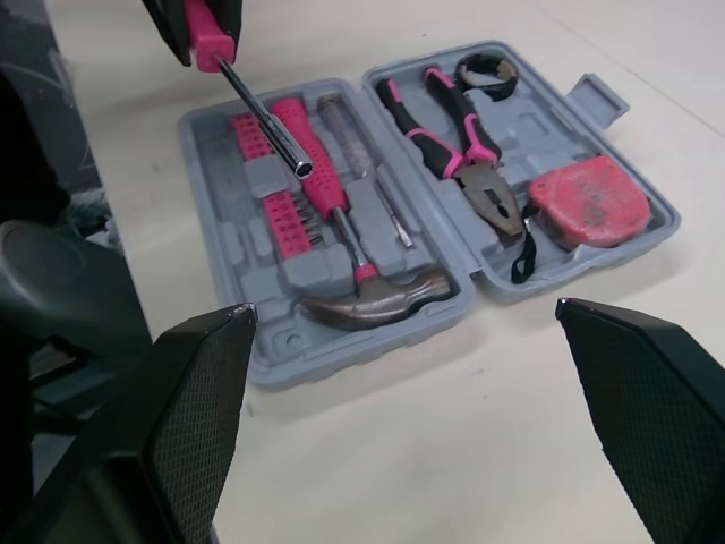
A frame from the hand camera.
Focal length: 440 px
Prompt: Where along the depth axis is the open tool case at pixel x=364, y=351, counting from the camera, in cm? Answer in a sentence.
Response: The open tool case at pixel x=364, y=351 appears at a camera distance of 21.1 cm.

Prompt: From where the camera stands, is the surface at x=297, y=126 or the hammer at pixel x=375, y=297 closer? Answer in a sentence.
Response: Comparing how far the surface at x=297, y=126 and the hammer at pixel x=375, y=297 are from the camera, the nearer is the hammer at pixel x=375, y=297.

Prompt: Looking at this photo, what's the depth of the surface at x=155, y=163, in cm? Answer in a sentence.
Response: The camera sees the surface at x=155, y=163 at a depth of 29.7 cm.

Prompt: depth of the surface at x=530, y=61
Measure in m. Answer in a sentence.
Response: The z-distance from the camera to the surface at x=530, y=61 is 0.364 m.

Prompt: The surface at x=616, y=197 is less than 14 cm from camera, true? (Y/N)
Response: N.

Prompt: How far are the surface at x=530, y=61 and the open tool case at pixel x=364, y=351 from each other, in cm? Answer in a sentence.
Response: Taking depth into account, the surface at x=530, y=61 and the open tool case at pixel x=364, y=351 are 29.5 cm apart.

